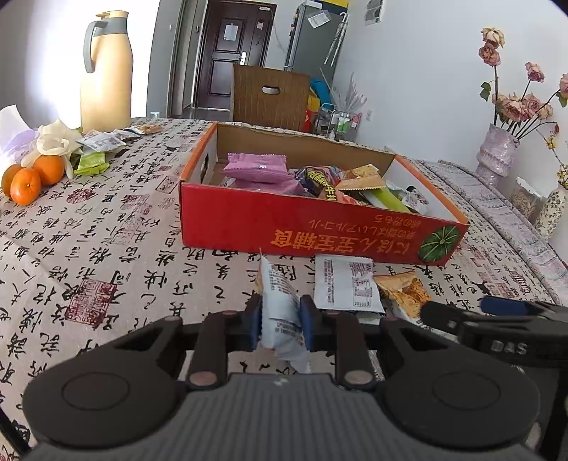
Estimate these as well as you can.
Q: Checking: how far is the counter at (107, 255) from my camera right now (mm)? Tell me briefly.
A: The range from the camera to the counter at (107, 255) is 215 millimetres.
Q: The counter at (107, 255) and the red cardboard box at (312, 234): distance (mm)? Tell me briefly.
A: The distance from the counter at (107, 255) to the red cardboard box at (312, 234) is 201 millimetres.
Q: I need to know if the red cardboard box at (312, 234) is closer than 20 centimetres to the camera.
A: Nope
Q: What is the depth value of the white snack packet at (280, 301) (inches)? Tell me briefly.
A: The range from the camera to the white snack packet at (280, 301) is 5.0 inches.
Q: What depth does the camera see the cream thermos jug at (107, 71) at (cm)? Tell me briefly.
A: The estimated depth of the cream thermos jug at (107, 71) from the camera is 40.8 centimetres.
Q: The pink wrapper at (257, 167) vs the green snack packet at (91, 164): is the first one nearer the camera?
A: Yep
